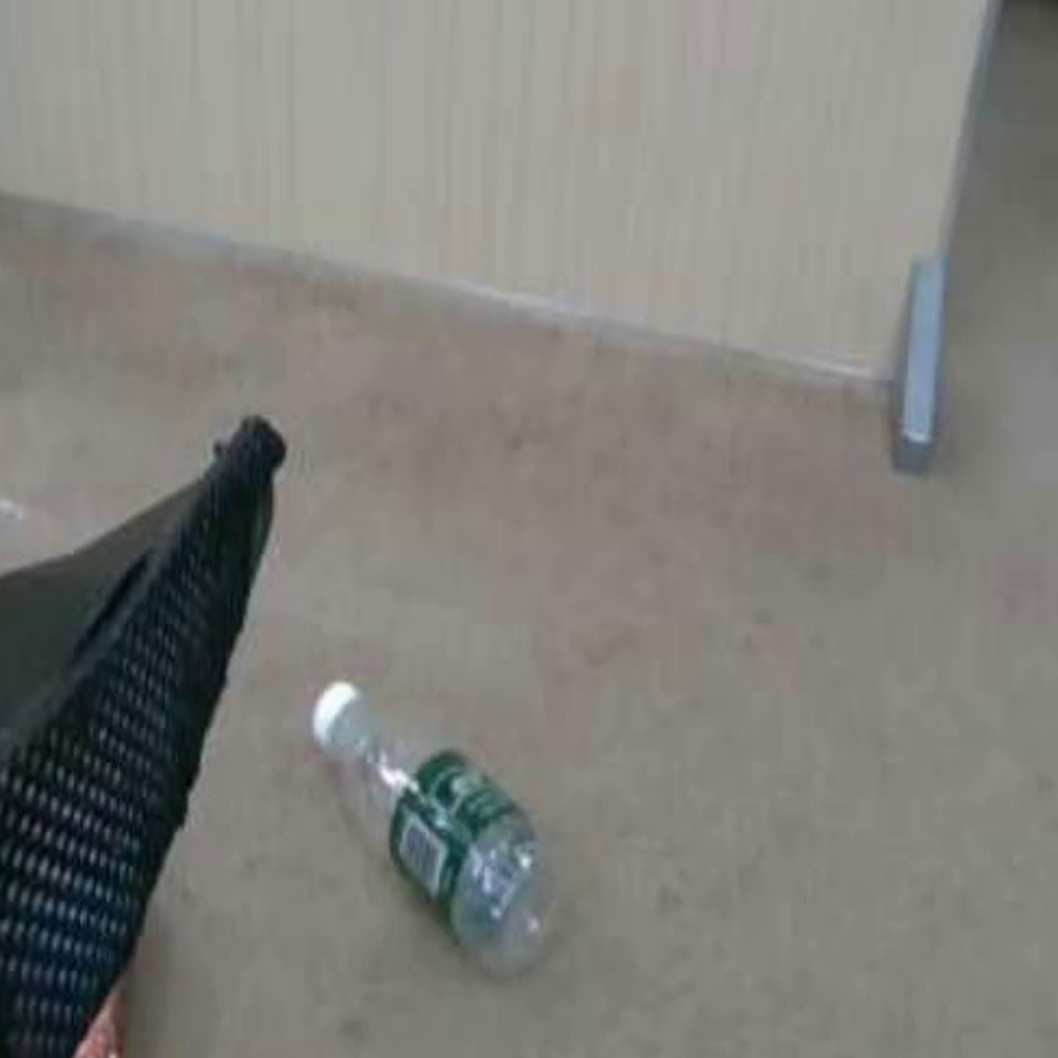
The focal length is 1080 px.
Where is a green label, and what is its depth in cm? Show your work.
Pixel: (455, 802)
Edges: (400, 800), (469, 845)
Apparent size = √((469 - 400)² + (845 - 800)²) = 82 px
True size ≈ 4.4 cm
Depth = focal length · true size / apparent size = 1080 · 4.4 / 82 = 58.0 cm
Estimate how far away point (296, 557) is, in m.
0.79
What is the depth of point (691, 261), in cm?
110.1
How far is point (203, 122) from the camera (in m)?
1.09
